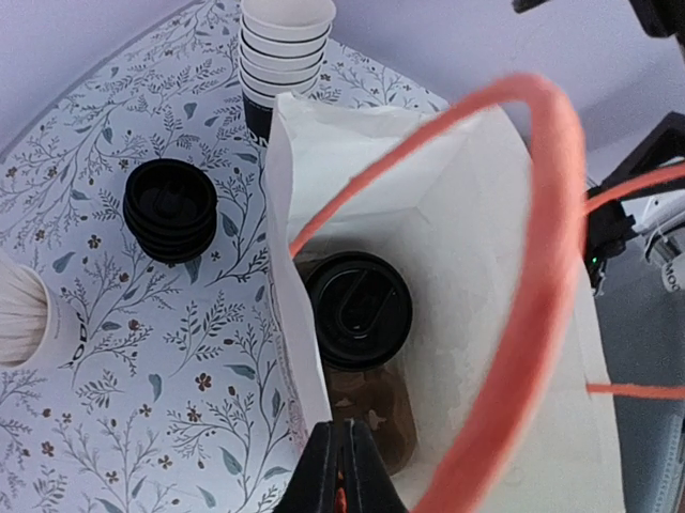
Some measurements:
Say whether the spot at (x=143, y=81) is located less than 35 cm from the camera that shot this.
Nope
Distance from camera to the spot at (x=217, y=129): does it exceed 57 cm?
Nope
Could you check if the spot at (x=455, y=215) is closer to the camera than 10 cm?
Nope
